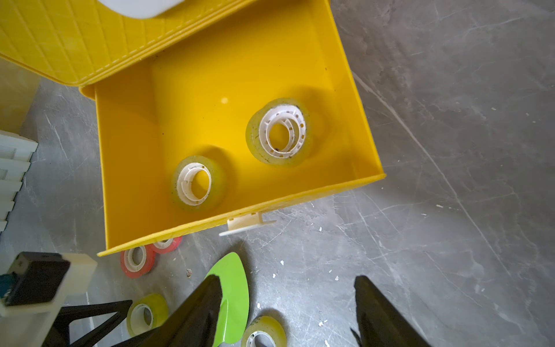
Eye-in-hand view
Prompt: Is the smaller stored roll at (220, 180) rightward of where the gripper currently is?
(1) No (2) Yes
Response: (1) No

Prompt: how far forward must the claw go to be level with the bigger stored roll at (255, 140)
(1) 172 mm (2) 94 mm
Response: (2) 94 mm

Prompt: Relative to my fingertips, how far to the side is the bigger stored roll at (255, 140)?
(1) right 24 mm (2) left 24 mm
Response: (2) left 24 mm

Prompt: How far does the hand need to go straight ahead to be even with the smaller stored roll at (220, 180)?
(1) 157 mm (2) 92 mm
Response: (2) 92 mm

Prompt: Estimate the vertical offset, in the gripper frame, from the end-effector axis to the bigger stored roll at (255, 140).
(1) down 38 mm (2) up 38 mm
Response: (2) up 38 mm

